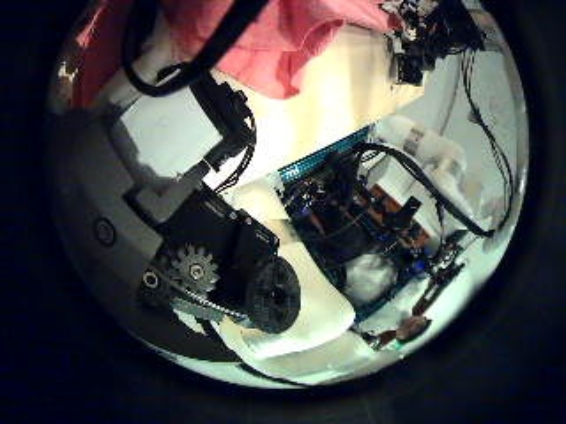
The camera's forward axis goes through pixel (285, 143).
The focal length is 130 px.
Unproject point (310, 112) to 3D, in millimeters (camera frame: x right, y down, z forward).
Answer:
(40, -49, 208)

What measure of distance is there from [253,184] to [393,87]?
0.421m

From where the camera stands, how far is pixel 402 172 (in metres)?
1.166

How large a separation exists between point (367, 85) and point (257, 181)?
0.291 m

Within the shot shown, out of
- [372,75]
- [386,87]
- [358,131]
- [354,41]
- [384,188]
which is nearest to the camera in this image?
[354,41]

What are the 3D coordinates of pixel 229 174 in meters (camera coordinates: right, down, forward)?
(-0.089, 0.049, 0.200)

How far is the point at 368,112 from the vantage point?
0.909 feet

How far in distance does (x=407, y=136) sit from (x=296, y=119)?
0.341 meters

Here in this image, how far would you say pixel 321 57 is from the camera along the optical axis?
0.167 meters

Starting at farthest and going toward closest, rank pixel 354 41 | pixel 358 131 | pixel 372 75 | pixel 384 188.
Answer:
pixel 384 188 → pixel 358 131 → pixel 372 75 → pixel 354 41

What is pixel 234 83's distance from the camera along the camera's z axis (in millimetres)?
141

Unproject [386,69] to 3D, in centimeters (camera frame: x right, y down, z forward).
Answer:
(23.4, -17.0, 23.5)

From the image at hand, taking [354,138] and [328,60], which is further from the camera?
[354,138]

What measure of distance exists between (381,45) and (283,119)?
25.9 cm

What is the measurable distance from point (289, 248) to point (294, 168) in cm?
19.7

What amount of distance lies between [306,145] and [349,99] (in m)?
0.119

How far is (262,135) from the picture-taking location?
19.3cm

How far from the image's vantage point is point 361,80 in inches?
8.66

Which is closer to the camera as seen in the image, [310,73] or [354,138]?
[310,73]

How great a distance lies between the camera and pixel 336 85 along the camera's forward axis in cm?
20.3

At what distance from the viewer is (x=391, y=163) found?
1.270 meters

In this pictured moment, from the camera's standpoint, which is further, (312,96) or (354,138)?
(354,138)

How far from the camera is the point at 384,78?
0.246m
